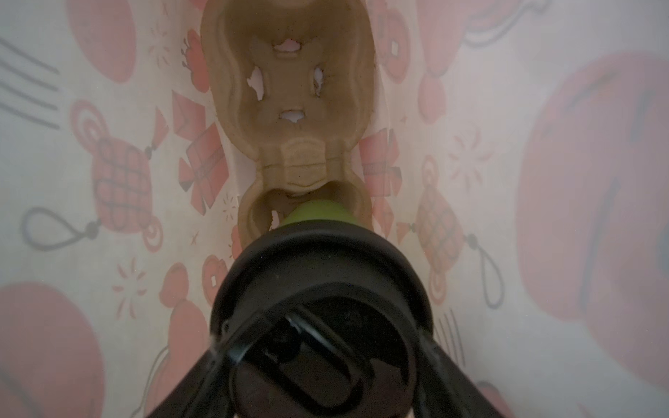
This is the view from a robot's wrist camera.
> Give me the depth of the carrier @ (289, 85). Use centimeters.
approximately 14.7 cm
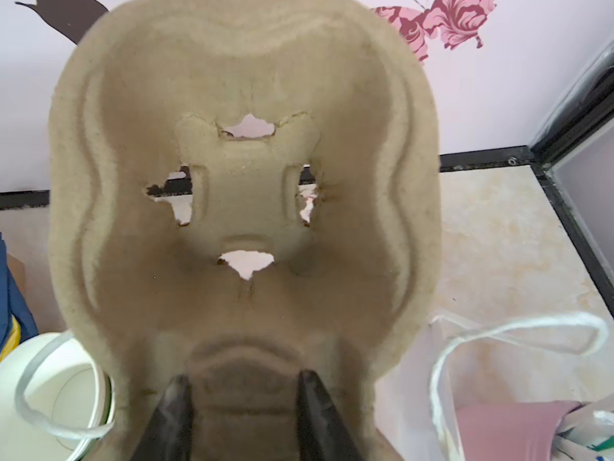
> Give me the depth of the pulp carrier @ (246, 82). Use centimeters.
approximately 10.7 cm
